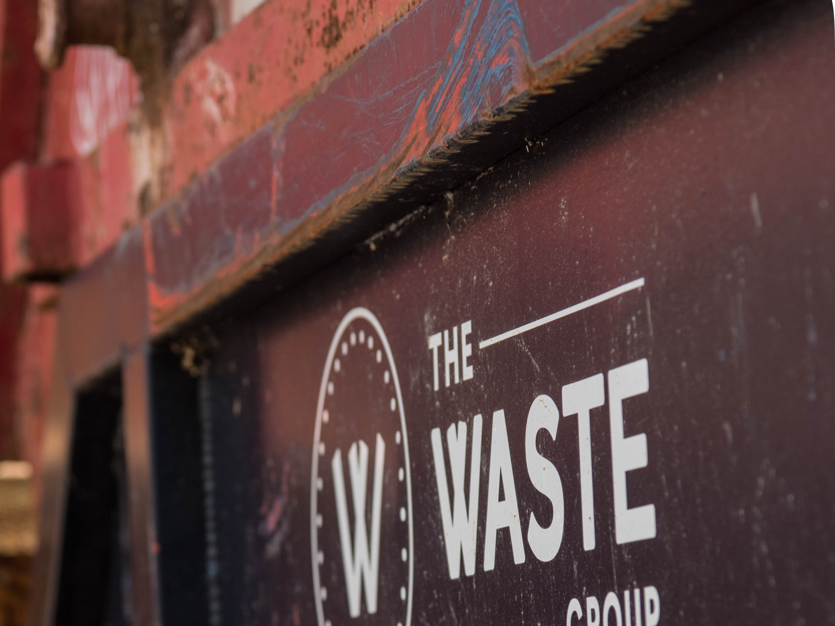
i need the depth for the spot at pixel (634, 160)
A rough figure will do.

6 feet

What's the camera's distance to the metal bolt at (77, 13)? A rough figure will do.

8 feet

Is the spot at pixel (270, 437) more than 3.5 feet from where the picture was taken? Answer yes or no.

Yes

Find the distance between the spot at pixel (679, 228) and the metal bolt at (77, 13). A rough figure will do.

3 feet

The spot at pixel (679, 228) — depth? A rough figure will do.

6 feet

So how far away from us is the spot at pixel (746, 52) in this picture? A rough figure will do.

5 feet

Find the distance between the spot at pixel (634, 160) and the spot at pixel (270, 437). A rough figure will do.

2 feet

